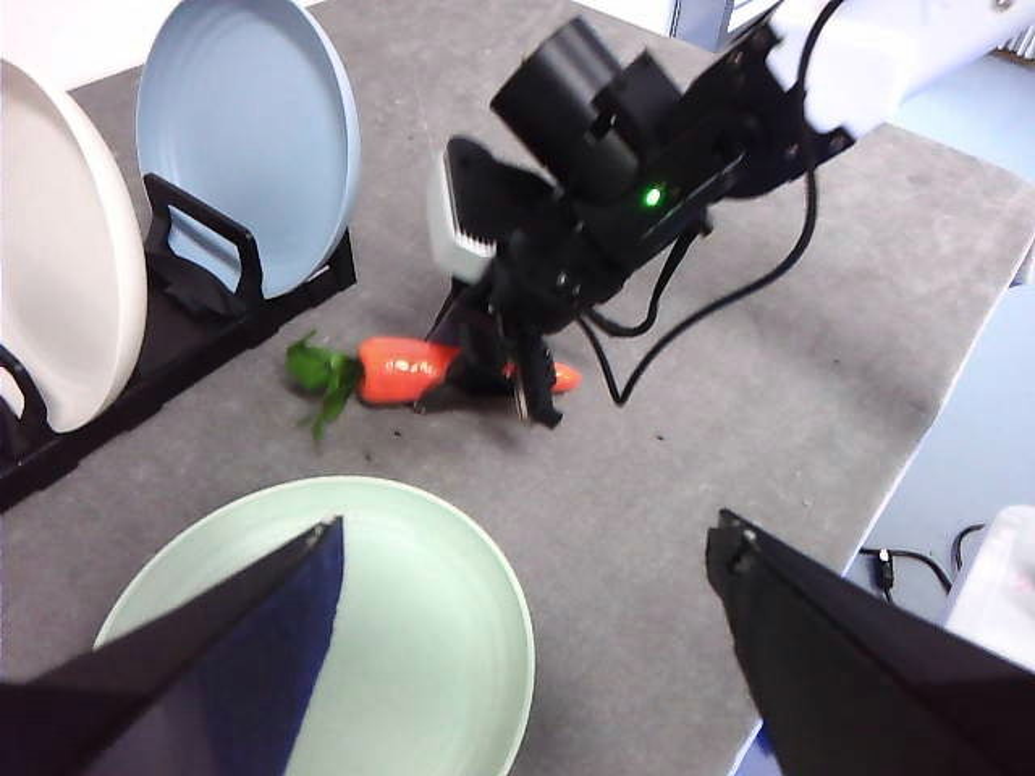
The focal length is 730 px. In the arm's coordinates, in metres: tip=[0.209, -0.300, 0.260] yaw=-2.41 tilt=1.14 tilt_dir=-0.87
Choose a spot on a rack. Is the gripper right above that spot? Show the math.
Rack: pixel (211, 309)
Spot straight below the gripper: below the picture
Error right in the picture ≈ -0.202 m
Error up in the picture ≈ 0.313 m
Picture right, in the arm's axes = (cos(yaw), sin(yaw)) = (cos(-2.41), sin(-2.41)) = (-0.744, -0.668)
Picture up, in the arm's axes = (-sin(yaw), cos(yaw)) = (0.668, -0.744)
Move = error right × picture right + error up × picture up = -0.202 × (-0.744, -0.668) + 0.313 × (0.668, -0.744) = (0.359, -0.098) m
Goal = tip + move = (0.209, -0.300) + (0.359, -0.098) = (0.568, -0.398) m
Distance to move = √(0.359² + (-0.098)²) = 0.372 m
Lined up (within 0.02 m)? 0.372 ≥ 0.02, so no
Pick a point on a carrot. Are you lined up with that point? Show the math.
Carrot: pixel (405, 367)
Spot straight below the gripper: below the picture
Error right in the picture ≈ -0.065 m
Error up in the picture ≈ 0.255 m
Picture right, in the arm's axes = (cos(yaw), sin(yaw)) = (cos(-2.41), sin(-2.41)) = (-0.744, -0.668)
Picture up, in the arm's axes = (-sin(yaw), cos(yaw)) = (0.668, -0.744)
Move = error right × picture right + error up × picture up = -0.065 × (-0.744, -0.668) + 0.255 × (0.668, -0.744) = (0.219, -0.146) m
Goal = tip + move = (0.209, -0.300) + (0.219, -0.146) = (0.428, -0.446) m
Distance to move = √(0.219² + (-0.146)²) = 0.263 m
Lined up (within 0.02 m)? 0.263 ≥ 0.02, so no
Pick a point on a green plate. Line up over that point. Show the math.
Green plate: pixel (429, 647)
Spot straight below the gripper: below the picture
Error right in the picture ≈ -0.037 m
Error up in the picture ≈ 0.094 m
Picture right, in the arm's axes = (cos(yaw), sin(yaw)) = (cos(-2.41), sin(-2.41)) = (-0.744, -0.668)
Picture up, in the arm's axes = (-sin(yaw), cos(yaw)) = (0.668, -0.744)
Move = error right × picture right + error up × picture up = -0.037 × (-0.744, -0.668) + 0.094 × (0.668, -0.744) = (0.090, -0.045) m
Goal = tip + move = (0.209, -0.300) + (0.090, -0.045) = (0.299, -0.345) m
Distance to move = √(0.090² + (-0.045)²) = 0.101 m
Lined up already (within 0.02 m)? 0.101 ≥ 0.02, so no
